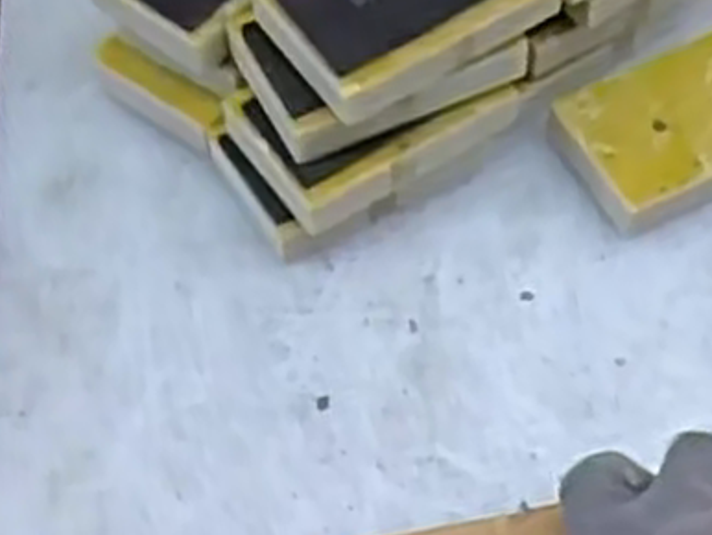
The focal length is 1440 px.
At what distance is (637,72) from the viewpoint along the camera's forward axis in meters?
0.488

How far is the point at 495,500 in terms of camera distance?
41.9 cm

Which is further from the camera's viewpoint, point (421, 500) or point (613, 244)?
point (613, 244)

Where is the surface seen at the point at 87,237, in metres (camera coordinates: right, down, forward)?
(-0.087, -0.010, 0.478)

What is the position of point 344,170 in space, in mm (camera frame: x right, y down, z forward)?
(-3, -29, 444)

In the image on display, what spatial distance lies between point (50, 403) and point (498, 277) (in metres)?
0.145

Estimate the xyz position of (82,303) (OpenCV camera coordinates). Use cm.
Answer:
(-8.6, 1.2, 46.3)

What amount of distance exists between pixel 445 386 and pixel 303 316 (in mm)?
52

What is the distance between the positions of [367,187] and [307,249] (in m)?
0.035

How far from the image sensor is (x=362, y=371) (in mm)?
446

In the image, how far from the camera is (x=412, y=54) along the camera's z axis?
427mm

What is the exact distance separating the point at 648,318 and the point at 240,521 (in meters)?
0.144

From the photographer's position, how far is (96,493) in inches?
16.74

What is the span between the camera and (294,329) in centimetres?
45.6

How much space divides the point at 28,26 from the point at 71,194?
0.240 feet

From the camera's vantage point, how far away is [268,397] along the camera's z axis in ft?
1.454

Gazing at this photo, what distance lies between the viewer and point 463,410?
43.8 cm

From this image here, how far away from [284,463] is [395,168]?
0.322 ft

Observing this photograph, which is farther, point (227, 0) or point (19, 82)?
point (19, 82)

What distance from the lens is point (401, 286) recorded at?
1.519 ft
